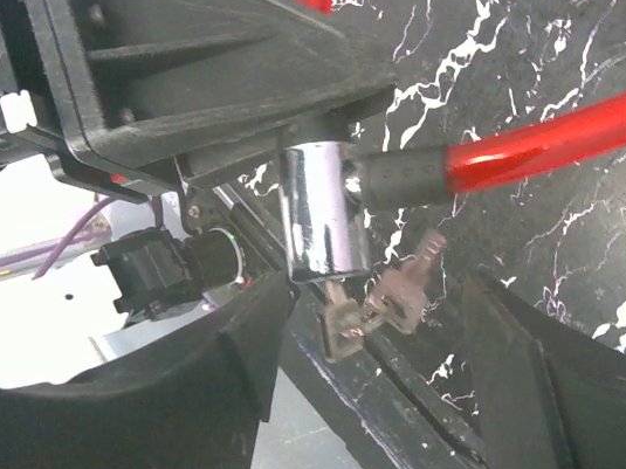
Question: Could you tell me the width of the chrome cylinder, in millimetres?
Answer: approx. 23 mm

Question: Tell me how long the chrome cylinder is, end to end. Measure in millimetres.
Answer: approx. 39 mm

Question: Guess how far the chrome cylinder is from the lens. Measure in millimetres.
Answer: approx. 145 mm

